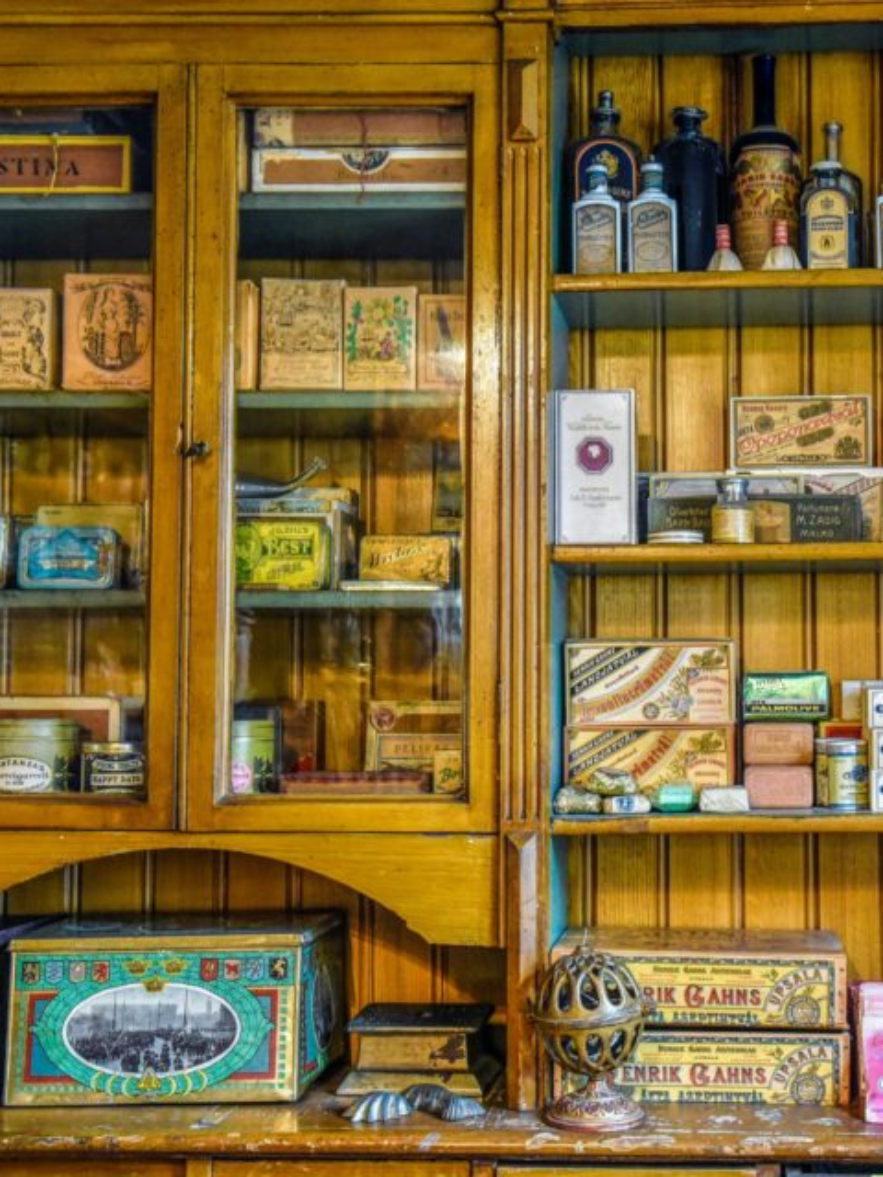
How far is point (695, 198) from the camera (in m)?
2.520
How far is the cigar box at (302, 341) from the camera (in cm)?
239.6
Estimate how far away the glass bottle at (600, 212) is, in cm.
242.4
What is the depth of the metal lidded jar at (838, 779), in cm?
241.2
